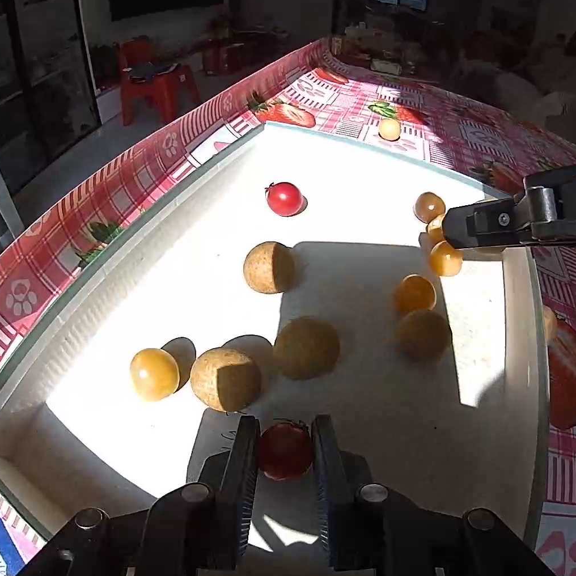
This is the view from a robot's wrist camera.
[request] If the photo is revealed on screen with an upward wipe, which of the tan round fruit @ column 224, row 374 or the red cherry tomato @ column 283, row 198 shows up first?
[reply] the tan round fruit
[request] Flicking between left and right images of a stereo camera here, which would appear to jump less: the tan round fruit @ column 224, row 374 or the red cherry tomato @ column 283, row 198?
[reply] the red cherry tomato
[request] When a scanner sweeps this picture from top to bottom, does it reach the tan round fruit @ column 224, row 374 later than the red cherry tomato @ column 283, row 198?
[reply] yes
